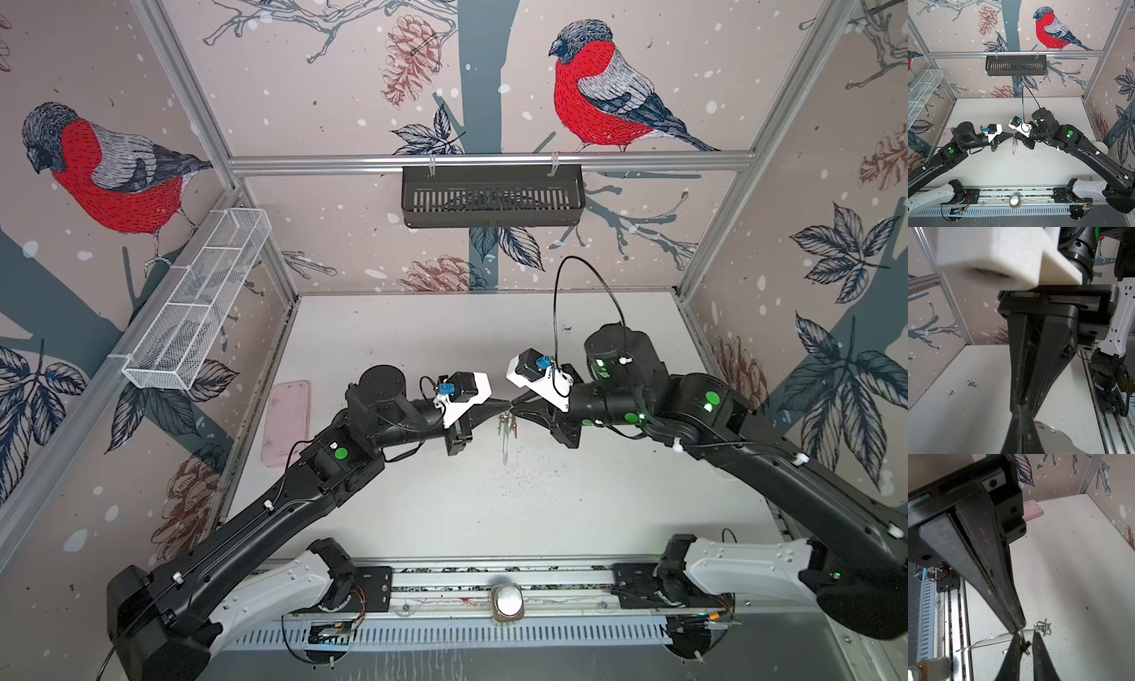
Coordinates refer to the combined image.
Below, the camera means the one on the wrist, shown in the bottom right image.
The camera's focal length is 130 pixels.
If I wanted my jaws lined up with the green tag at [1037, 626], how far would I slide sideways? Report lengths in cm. Right by 3.3 cm
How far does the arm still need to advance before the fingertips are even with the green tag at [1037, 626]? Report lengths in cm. Roughly 20.0 cm
